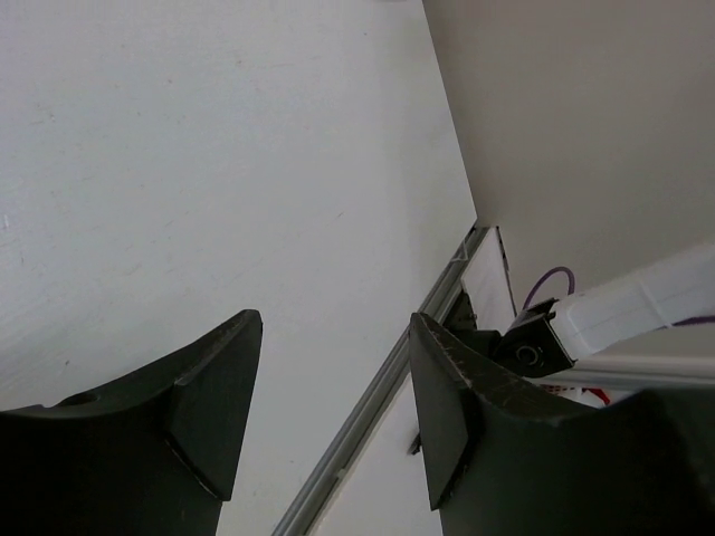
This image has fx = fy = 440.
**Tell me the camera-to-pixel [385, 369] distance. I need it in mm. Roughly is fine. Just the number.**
447

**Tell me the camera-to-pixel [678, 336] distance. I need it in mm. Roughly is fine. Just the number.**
696

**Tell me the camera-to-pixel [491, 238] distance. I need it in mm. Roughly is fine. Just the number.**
731

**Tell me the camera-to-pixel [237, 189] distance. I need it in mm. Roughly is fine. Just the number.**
299

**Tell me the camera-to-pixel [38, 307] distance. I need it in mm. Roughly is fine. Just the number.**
197

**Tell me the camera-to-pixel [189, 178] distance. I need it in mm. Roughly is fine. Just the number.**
268

